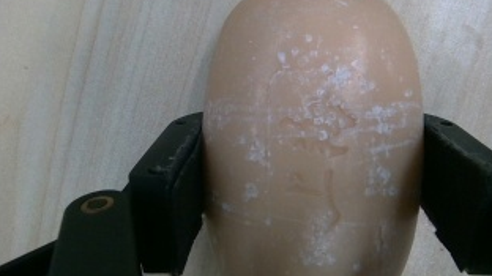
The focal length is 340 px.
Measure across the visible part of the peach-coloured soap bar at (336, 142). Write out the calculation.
Actual size ≈ 5.1 cm
Endpoints: (205, 142), (421, 142)
Size in the image = 421 − 205 = 216 px
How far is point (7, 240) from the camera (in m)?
0.109
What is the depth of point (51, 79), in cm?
10.7
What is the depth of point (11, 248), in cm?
10.9
